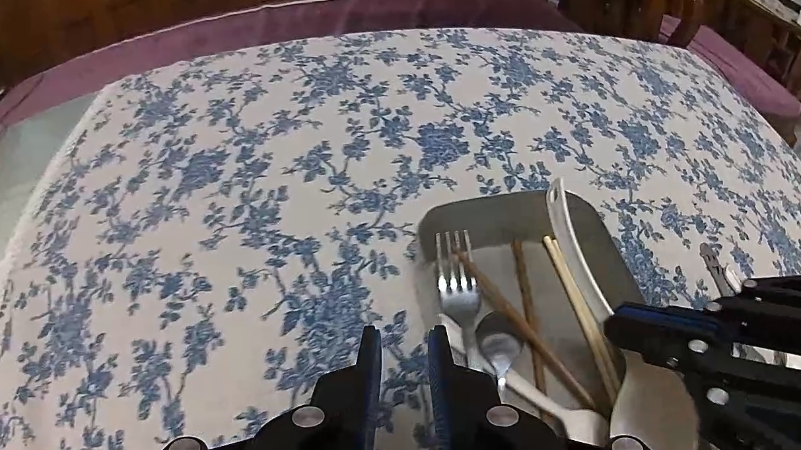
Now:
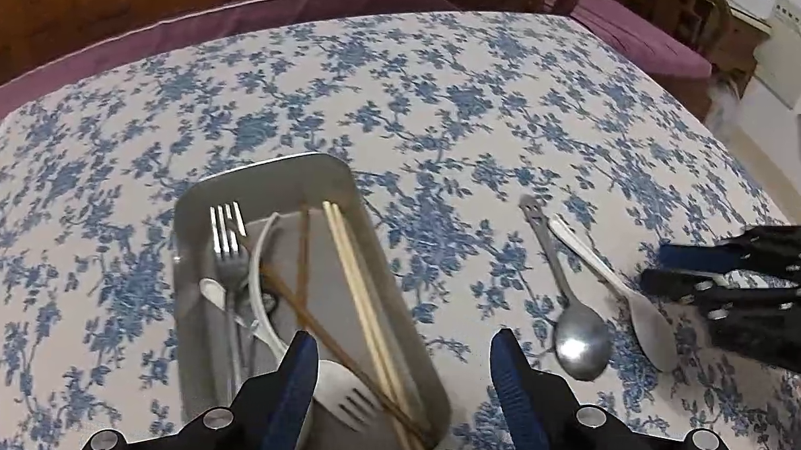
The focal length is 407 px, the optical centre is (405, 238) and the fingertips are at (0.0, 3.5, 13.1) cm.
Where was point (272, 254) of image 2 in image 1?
[498, 289]
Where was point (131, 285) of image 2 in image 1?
[327, 311]
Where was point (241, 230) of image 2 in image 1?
[470, 262]
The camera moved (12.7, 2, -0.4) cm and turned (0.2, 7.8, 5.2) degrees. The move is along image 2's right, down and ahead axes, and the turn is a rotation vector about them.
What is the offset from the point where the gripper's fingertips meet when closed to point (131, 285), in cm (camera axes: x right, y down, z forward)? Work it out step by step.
Match in image 1: (327, 311)
Lens distortion: too large to triangulate
Depth by eye ≈ 25.9 cm
Right of the camera ≈ -21.0 cm
Down from the camera ≈ 3.6 cm
Offset = (right, down, depth) − fingertips = (-21.0, 3.6, 25.9) − (0.0, 3.5, 13.1) = (-21.0, 0.1, 12.8) cm
Between the fingers? no
